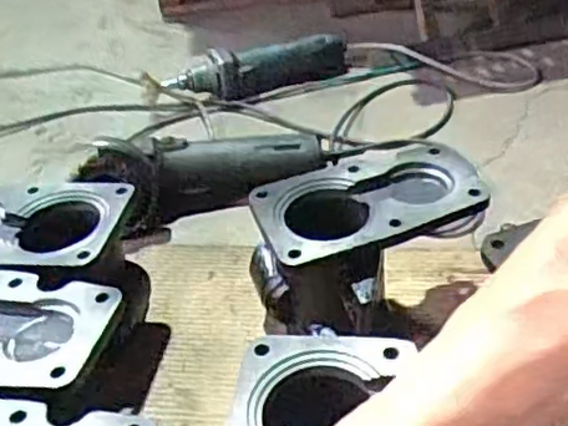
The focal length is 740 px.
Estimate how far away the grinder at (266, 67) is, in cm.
104.4
